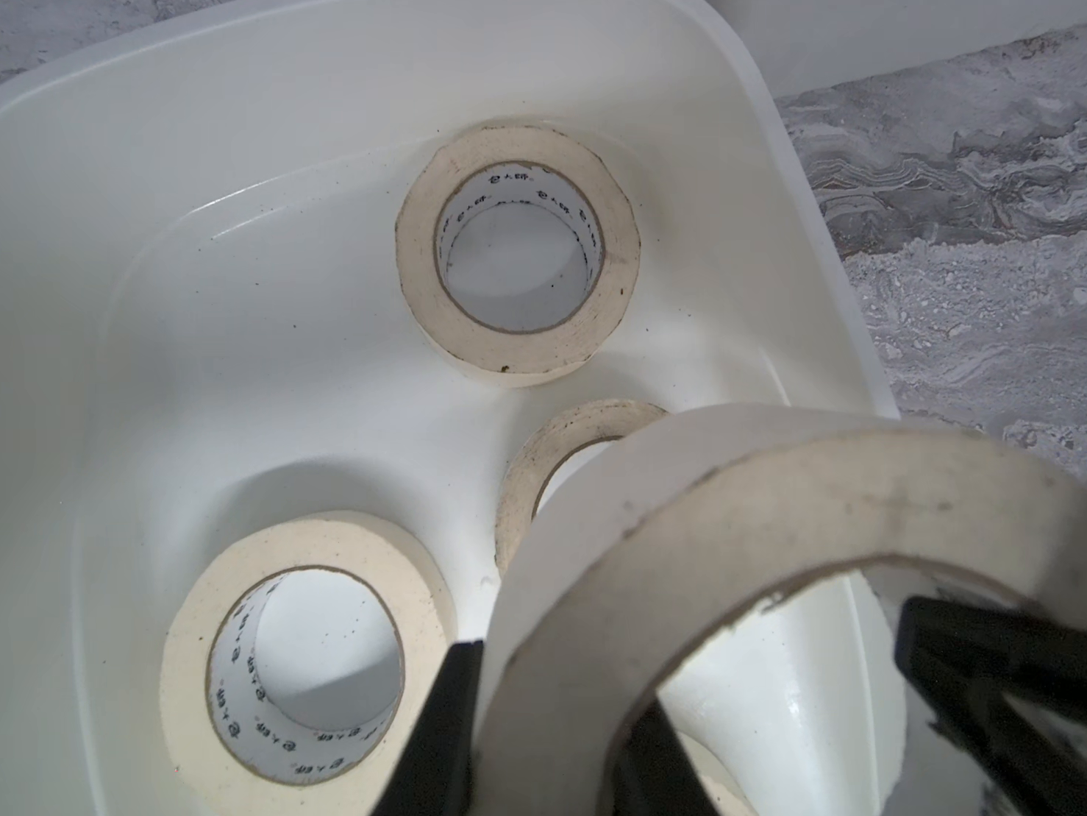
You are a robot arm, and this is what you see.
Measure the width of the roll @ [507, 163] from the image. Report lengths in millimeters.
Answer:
116 mm.
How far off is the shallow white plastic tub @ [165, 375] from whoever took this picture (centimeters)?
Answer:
24.9 cm.
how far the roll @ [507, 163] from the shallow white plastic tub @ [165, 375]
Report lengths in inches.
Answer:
7.8 in.
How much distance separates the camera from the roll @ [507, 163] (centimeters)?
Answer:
24.4 cm.
